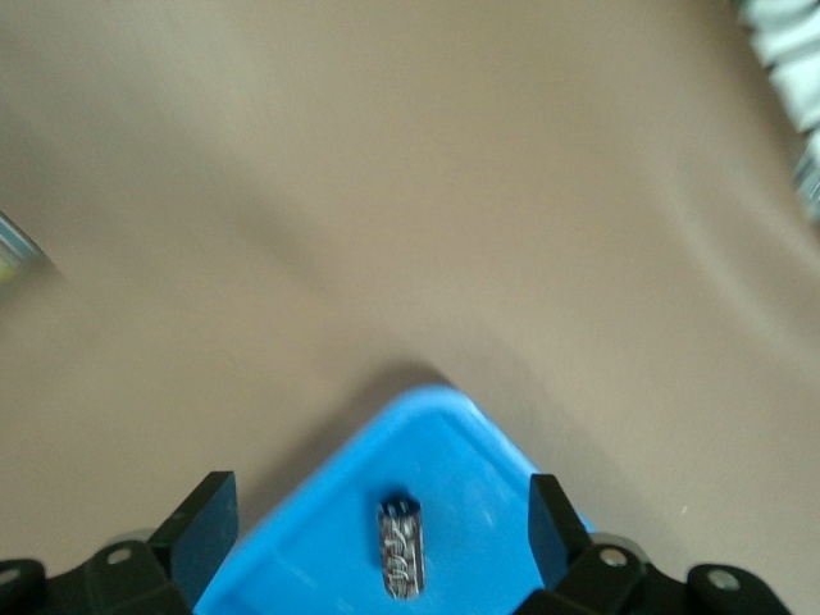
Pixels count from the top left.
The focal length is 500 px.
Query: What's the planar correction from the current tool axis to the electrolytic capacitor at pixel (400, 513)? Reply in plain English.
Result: To center the electrolytic capacitor at pixel (400, 513) on the tool axis, the gripper moves 0.1 cm right and 8.1 cm down.
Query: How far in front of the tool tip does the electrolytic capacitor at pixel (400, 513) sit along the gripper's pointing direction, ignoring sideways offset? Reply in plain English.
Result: The forward distance from the fingertips along the gripper's axis to the electrolytic capacitor at pixel (400, 513) is 15.0 cm.
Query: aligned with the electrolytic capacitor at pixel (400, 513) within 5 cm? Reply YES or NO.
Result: NO
